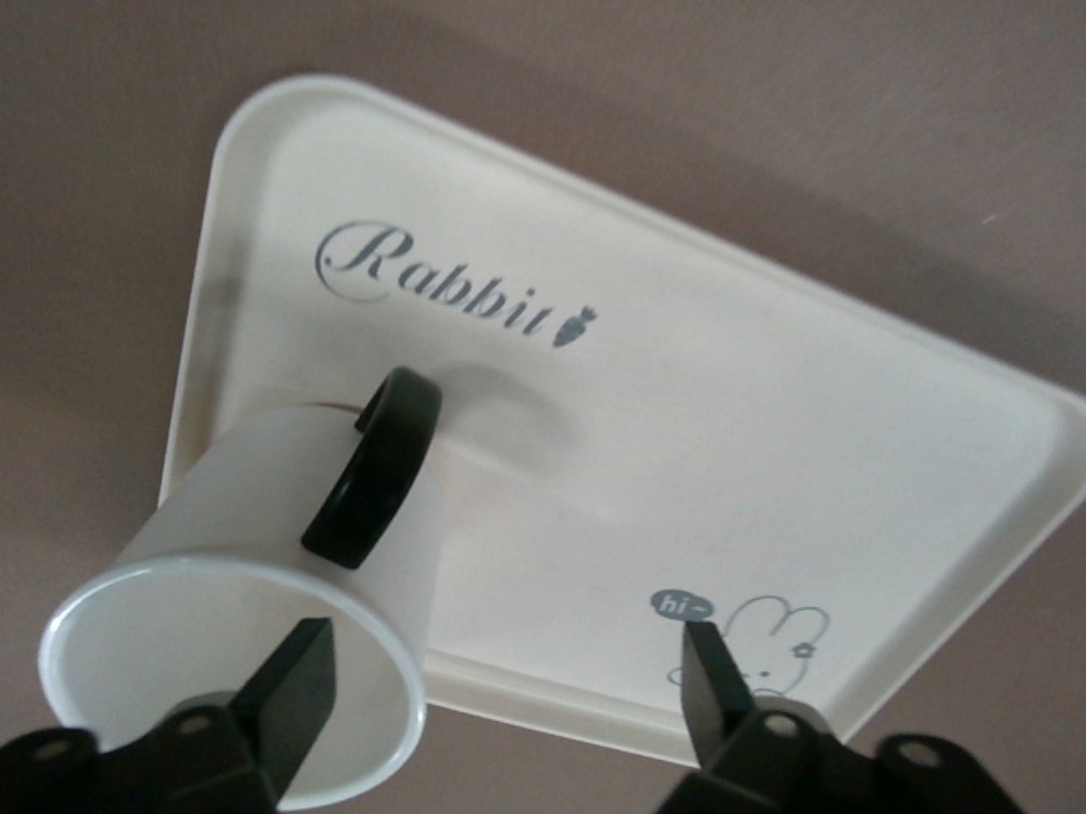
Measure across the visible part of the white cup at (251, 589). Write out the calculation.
Physical size ≈ 7.4 cm
Opposite edges: (126, 548), (422, 646)
Size in the image = √((422 − 126)² + (646 − 548)²) = 312 px
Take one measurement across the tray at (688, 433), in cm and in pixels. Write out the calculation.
Physical size ≈ 31.3 cm
Opposite edges: (191, 302), (948, 633)
Size in the image = √((948 − 191)² + (633 − 302)²) = 826 px
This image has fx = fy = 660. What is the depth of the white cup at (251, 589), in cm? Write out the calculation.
Depth = focal length × physical size ÷ size in the image = 660 × 7.4 ÷ 312 = 15.7 cm
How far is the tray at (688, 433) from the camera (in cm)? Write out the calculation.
Depth = focal length × physical size ÷ size in the image = 660 × 31.3 ÷ 826 = 25.0 cm
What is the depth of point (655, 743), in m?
0.303
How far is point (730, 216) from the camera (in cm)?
19.7
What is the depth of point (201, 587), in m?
0.201
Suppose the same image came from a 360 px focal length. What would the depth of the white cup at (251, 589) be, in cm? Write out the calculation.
Depth = focal length × physical size ÷ size in the image = 360 × 7.4 ÷ 312 = 8.5 cm
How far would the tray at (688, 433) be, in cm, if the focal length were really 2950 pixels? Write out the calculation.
Depth = focal length × physical size ÷ size in the image = 2950 × 31.3 ÷ 826 = 111.8 cm
